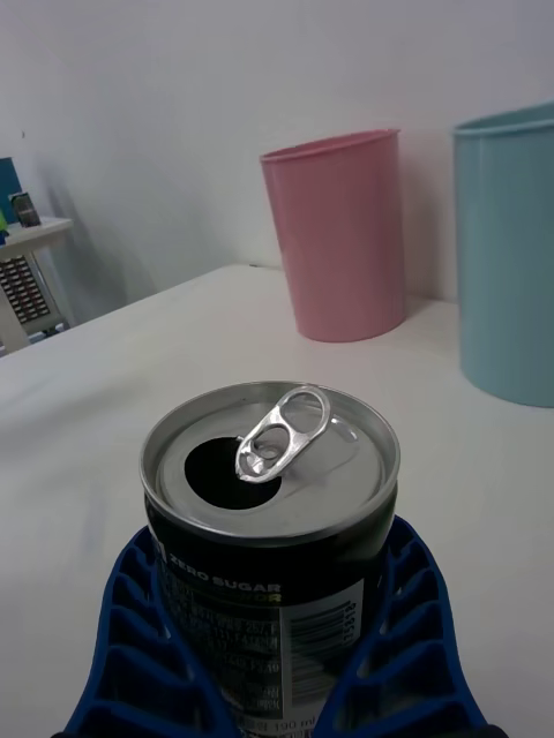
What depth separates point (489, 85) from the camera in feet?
1.485

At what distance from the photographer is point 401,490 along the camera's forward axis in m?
0.335

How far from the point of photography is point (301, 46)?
605 mm

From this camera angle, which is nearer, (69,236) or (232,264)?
(232,264)

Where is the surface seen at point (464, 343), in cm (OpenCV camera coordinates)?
(18.5, -2.8, 43.5)

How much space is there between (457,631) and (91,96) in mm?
1404

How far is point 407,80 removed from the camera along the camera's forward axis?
0.515 metres

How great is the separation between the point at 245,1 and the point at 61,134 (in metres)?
1.090

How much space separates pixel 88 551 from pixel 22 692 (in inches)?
3.83

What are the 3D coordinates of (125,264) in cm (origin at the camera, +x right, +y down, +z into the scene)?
(-51.1, -37.5, 157.4)

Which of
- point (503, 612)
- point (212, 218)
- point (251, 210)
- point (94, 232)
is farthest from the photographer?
point (94, 232)

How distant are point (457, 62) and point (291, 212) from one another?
22.7 cm

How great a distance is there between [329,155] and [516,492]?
35.4 centimetres

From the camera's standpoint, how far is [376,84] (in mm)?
546

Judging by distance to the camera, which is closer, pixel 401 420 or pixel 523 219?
pixel 523 219

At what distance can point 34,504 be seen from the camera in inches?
16.04

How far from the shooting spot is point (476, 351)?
41.4 cm

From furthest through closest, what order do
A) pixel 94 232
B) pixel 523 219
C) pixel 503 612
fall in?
pixel 94 232, pixel 523 219, pixel 503 612

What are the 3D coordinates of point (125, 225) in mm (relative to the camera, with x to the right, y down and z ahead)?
(-459, -460, 1411)

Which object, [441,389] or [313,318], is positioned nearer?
[441,389]

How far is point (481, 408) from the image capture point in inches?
15.65

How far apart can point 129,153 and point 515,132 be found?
109.1 centimetres

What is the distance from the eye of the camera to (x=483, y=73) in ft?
1.483
